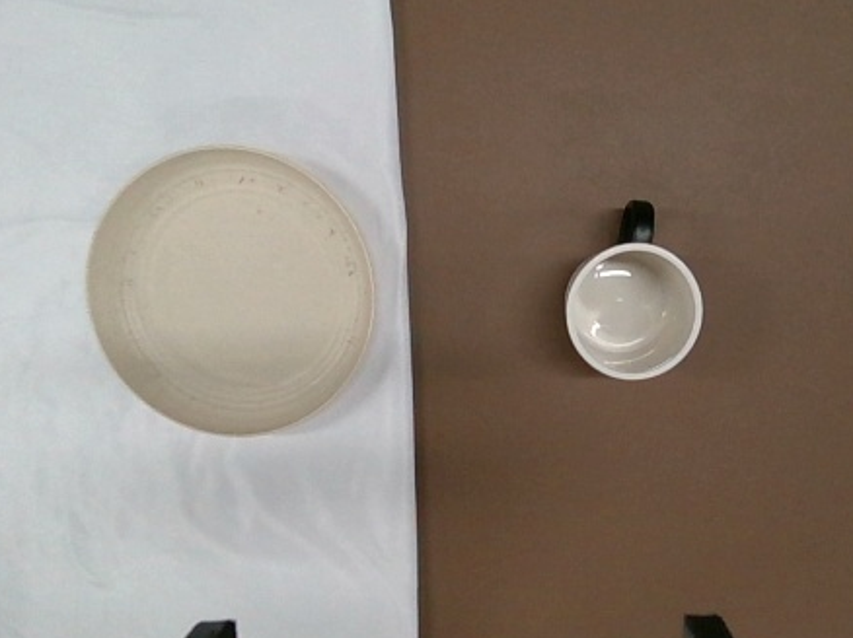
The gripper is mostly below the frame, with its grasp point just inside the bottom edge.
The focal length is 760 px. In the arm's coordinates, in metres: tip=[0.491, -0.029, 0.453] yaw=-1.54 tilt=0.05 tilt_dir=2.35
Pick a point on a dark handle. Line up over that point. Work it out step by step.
Dark handle: pixel (637, 216)
Where the gripper would land: (511, 347)
Offset right in the picture ≈ 0.096 m
Offset up in the picture ≈ 0.103 m
Picture right, in the arm's axes = (cos(yaw), sin(yaw)) = (cos(-1.54), sin(-1.54)) = (0.031, -1.000)
Picture up, in the arm's axes = (-sin(yaw), cos(yaw)) = (1.000, 0.031)
Move = offset right · picture right + offset up · picture up = 0.096 · (0.031, -1.000) + 0.103 · (1.000, 0.031) = (0.106, -0.093) m
Target = tip + move = (0.491, -0.029) + (0.106, -0.093) = (0.597, -0.122) m
Distance to move = √(0.106² + (-0.093)²) = 0.141 m
Lined up to begin with (within 0.02 m)? 0.141 ≥ 0.02, so no
